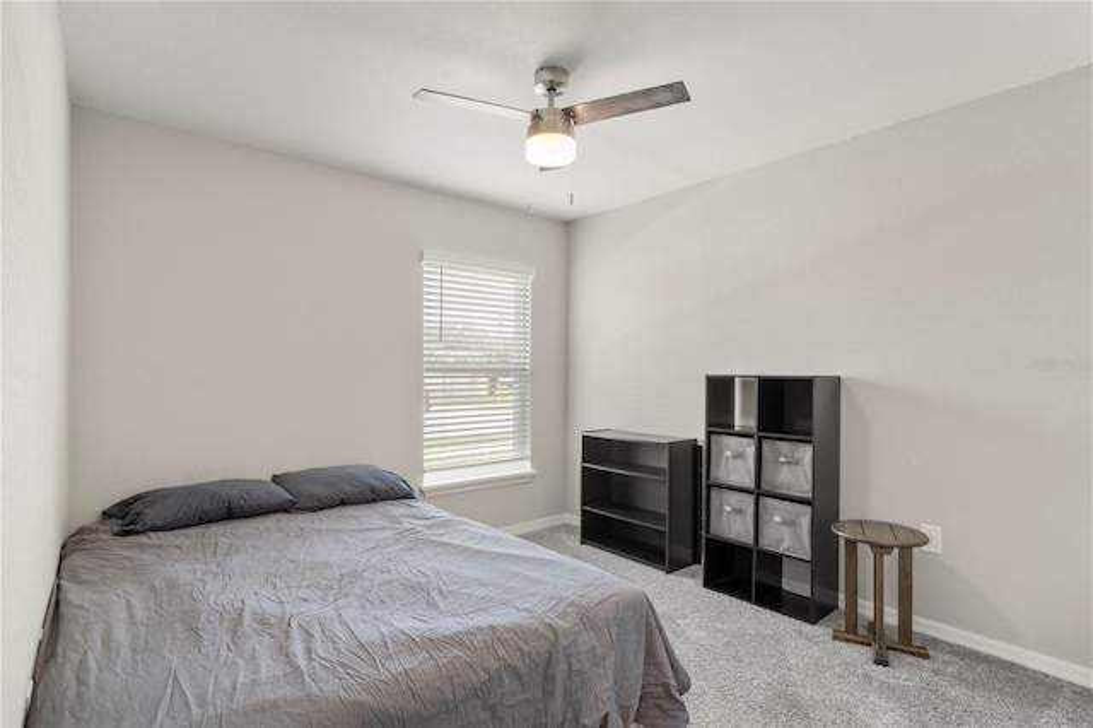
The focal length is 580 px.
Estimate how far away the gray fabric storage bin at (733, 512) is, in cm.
345.2
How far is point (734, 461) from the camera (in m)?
3.469
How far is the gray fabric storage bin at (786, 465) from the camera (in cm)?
319.1
